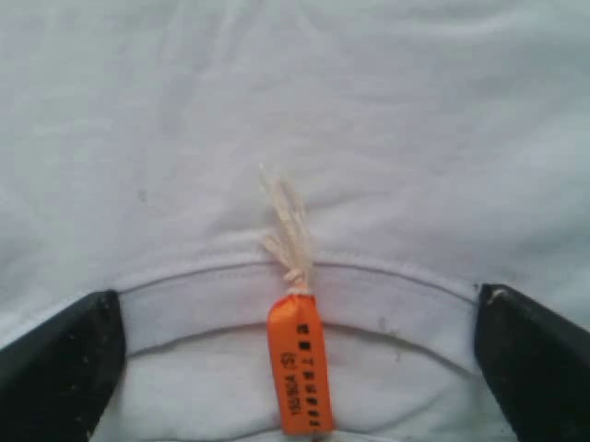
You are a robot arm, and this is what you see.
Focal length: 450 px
### From where this photo was taken, how far away is the surface at <538, 366>?
0.093 metres

### Out of the surface at <68, 346> and the surface at <331, 238>, which is closer in?
The surface at <68, 346>

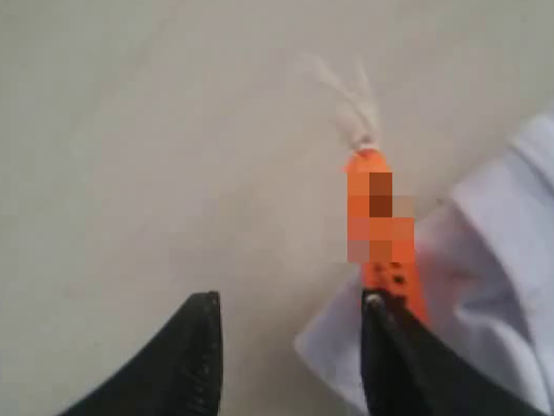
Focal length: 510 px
### From where this photo was taken, how far away is the surface at <218, 316>?
0.115 metres

### Out of the surface at <203, 382> and the surface at <138, 339>, which is closer in?
The surface at <203, 382>

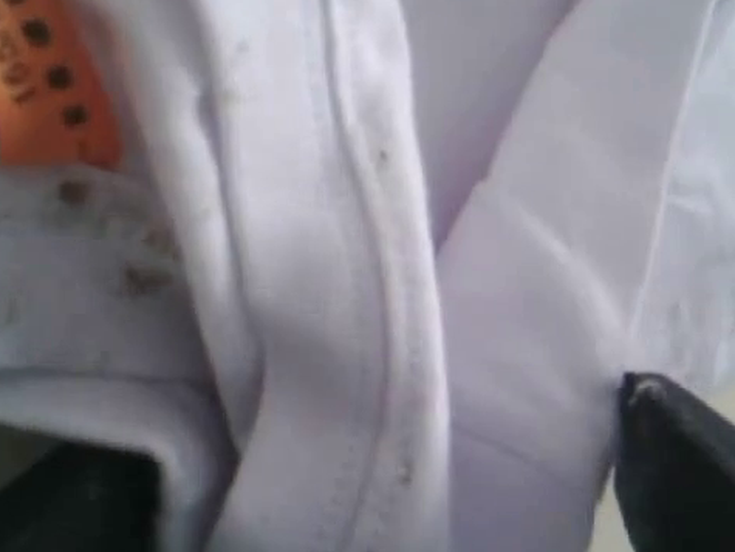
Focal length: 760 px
### From where this photo was taken, how far away is the surface at <658, 430>?
0.102 metres

### Out of the surface at <205, 480> and the surface at <618, 541>, which is closer in?
The surface at <205, 480>

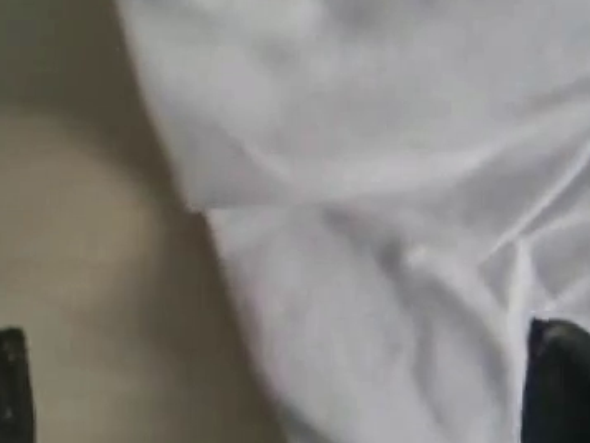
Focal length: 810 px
### From where this photo was taken, how far away is the surface at <235, 20>?
0.108 metres

